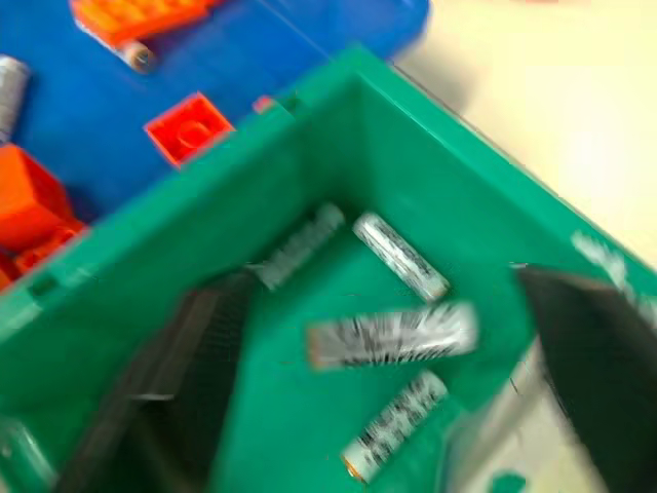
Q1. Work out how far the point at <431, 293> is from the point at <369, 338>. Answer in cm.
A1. 4.3

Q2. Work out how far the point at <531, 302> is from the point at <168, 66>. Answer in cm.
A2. 21.9

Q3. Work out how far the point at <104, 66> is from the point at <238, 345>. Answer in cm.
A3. 21.3

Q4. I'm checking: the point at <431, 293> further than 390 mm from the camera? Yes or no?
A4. No

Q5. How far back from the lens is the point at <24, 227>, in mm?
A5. 164

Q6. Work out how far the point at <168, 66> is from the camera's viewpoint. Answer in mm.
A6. 223

